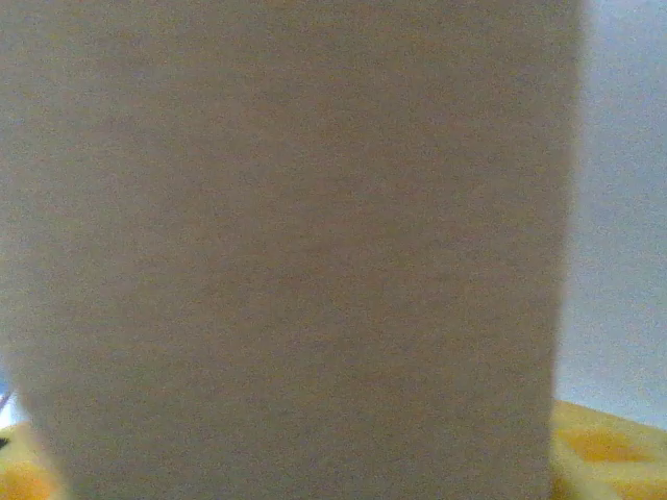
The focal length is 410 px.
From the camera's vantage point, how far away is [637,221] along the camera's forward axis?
0.106 metres

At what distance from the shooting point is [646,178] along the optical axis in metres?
0.101

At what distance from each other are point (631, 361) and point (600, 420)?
5.9cm

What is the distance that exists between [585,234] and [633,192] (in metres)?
0.020

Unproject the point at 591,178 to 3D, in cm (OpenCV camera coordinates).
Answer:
(7.4, -2.0, 11.5)

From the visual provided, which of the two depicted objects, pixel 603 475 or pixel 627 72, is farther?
pixel 627 72

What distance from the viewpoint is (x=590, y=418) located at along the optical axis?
0.242 feet

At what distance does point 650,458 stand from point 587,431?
0.010m

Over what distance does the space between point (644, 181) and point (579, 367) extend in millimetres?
67

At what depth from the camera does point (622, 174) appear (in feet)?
0.348

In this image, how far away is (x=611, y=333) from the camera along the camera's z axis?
12.2 centimetres

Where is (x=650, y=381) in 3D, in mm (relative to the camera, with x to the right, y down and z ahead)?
(90, 37, 114)

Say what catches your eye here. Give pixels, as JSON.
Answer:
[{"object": "blurred cardboard panel", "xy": [302, 240]}]

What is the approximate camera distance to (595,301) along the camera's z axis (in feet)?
0.409

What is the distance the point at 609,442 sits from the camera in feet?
0.225

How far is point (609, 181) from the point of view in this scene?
11.0 cm

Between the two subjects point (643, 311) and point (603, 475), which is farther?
point (643, 311)
